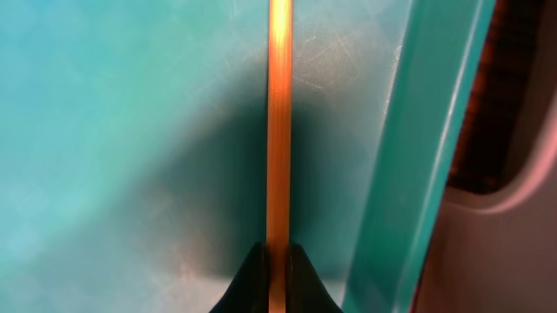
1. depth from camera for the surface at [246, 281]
about 6.7 centimeters
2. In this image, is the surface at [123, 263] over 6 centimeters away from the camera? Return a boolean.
true
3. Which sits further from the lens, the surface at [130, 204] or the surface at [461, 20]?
the surface at [130, 204]
